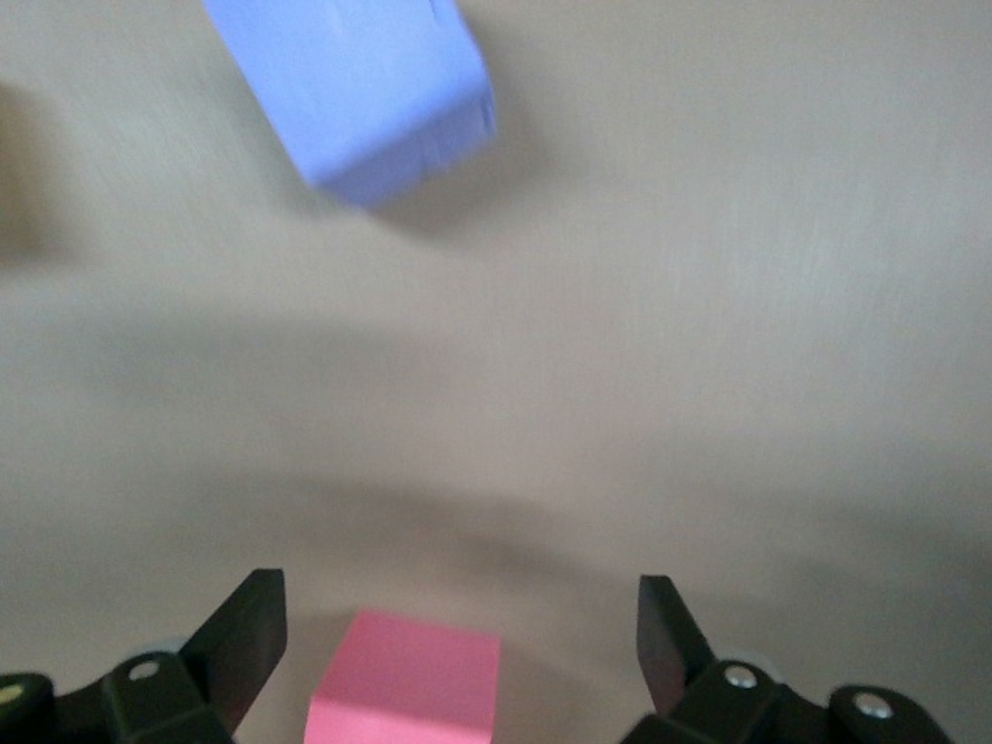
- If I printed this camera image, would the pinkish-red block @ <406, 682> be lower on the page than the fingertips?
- Yes.
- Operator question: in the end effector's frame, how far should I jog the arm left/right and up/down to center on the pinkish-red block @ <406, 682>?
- Move the gripper 0.022 metres to the left and 0.046 metres down.
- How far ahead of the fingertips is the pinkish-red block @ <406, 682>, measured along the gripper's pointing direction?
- About 0.038 metres along the axis.
